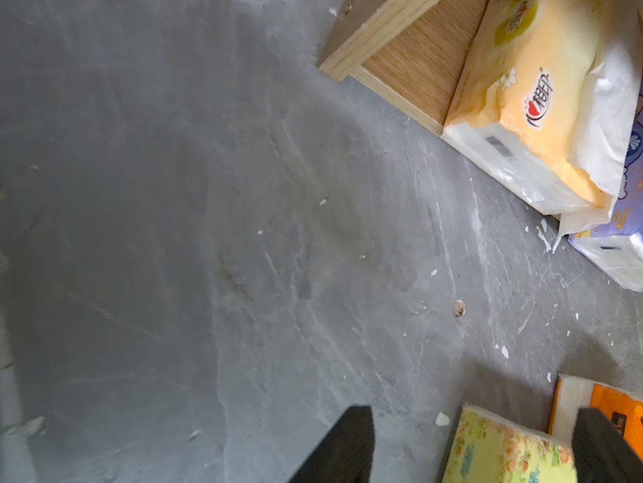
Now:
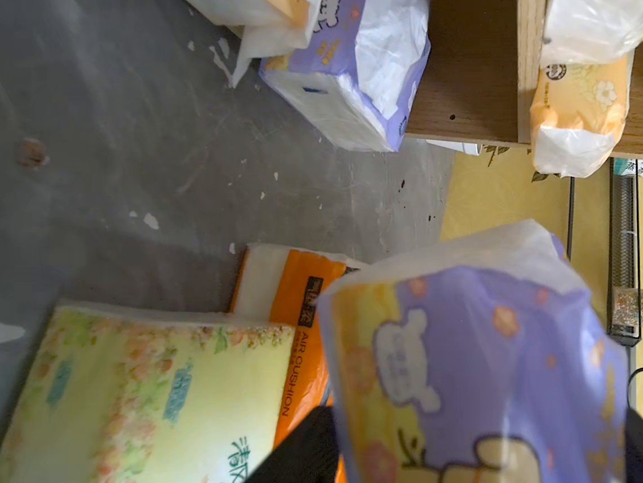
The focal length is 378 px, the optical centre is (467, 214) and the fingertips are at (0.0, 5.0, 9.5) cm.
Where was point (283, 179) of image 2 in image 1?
[582, 318]
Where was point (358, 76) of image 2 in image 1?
out of view
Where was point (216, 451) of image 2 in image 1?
out of view
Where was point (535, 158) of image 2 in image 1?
out of view
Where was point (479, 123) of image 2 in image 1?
out of view
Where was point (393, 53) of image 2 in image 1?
out of view
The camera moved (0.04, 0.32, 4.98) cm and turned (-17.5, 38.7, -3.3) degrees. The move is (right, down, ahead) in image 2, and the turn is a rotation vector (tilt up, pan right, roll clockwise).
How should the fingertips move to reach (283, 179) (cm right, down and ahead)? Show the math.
In image 1: (582, 318)
Lens distortion: small
Corrected for the turn = (582, 318) rotated by (17.5, -38.7, 3.3) degrees = (312, 196)
Disparity in x = 312 - 283 = 29 px
Pixels from centre = 312 - 467 = -155 px
Depth = (focal length × move right - pixels from centre × move ahead) / disparity = (378 × 0.04 - (-155) × 4.98) / 29 = (15.12 - (-771.9)) / 29 = 787.02 / 29 = 27.1 cm
Right of the camera = (x - centre x) × depth / focal length = (283 - 467) × 27.1 / 378 = -13.2 cm
Down from the camera = (y - centre y) × depth / focal length = (179 - 214) × 27.1 / 378 = -2.5 cm
From the fingertips = (right, down, depth) - fingertips = (-13.2, -2.5, 27.1) - (0.0, 5.0, 9.5) = (-13.2, -7.5, 17.6) cm
Between the fingers? no
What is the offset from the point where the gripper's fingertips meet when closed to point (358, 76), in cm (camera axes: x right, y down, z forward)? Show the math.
In image 1: out of view, so can't triangulate
Estimated depth ≈ 18.9 cm
Right of the camera ≈ -5.4 cm
Down from the camera ≈ -6.5 cm
From the fingertips = (right, down, depth) - fingertips = (-5.4, -6.5, 18.9) - (0.0, 5.0, 9.5) = (-5.4, -11.5, 9.4) cm
Between the fingers? no
